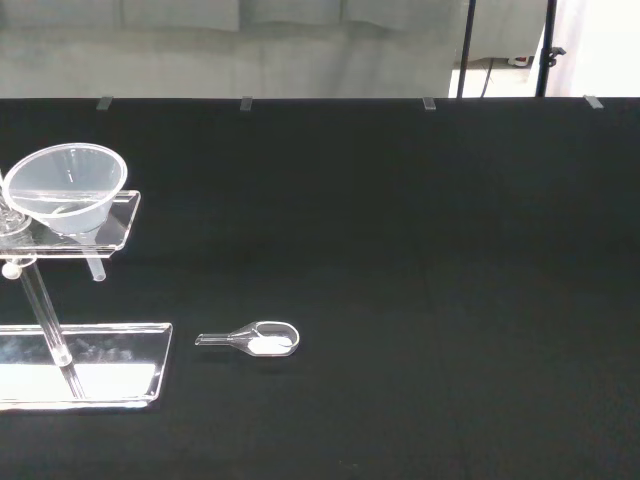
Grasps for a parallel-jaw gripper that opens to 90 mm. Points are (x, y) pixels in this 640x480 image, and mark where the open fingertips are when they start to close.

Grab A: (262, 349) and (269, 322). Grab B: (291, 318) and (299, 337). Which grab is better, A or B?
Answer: A

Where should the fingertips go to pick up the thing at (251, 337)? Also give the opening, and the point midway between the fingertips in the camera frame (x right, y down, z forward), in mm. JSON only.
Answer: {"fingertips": [[261, 352], [269, 318]], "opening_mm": 47, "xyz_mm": [-60, 99, 641]}

